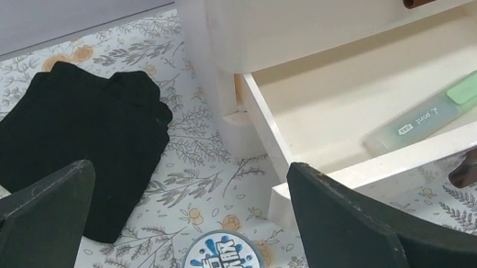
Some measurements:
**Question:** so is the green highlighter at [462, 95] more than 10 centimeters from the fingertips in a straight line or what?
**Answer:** yes

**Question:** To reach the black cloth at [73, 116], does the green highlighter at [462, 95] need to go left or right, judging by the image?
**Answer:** left

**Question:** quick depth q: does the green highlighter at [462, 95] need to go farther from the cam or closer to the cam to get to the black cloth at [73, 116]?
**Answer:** farther

